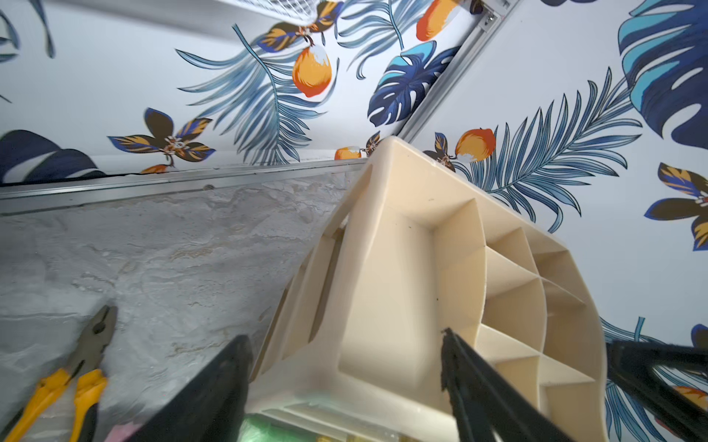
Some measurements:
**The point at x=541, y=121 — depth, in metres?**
0.454

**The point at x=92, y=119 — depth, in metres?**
0.311

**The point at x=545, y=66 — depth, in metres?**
0.438

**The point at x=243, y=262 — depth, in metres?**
0.375

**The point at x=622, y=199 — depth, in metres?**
0.392

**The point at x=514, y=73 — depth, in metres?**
0.473

